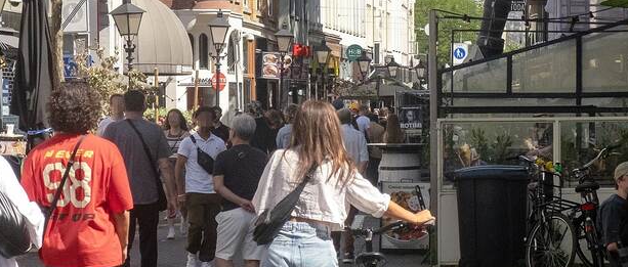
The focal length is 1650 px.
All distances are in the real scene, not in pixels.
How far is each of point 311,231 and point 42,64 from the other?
14.9 meters

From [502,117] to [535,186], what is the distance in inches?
33.7

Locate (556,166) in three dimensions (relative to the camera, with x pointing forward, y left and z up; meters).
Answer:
(17.08, -2.49, -0.34)

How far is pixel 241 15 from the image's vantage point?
6127 cm

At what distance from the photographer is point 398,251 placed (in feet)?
64.5

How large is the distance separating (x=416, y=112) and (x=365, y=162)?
1946 cm

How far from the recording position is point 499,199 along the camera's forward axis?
1672cm

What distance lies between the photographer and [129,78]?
31375 millimetres

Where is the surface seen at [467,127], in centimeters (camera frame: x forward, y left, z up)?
(1736, -160, 6)

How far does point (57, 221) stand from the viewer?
8564 mm

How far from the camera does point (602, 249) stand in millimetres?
15791

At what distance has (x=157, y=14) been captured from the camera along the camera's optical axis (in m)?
42.8

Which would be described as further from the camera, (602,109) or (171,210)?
(602,109)

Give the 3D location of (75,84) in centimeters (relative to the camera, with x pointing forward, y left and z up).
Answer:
(878, 128, 26)

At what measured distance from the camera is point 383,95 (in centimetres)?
5301

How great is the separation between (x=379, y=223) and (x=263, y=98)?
47754 mm

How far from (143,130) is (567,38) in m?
7.71

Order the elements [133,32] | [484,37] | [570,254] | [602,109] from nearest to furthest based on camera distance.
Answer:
[570,254] → [602,109] → [133,32] → [484,37]

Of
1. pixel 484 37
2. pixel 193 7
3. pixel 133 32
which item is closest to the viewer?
pixel 133 32

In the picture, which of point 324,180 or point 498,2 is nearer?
point 324,180

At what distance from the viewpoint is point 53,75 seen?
23.8 metres

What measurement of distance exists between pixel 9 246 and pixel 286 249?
1.36 meters

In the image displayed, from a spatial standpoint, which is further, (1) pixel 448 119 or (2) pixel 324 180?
(1) pixel 448 119
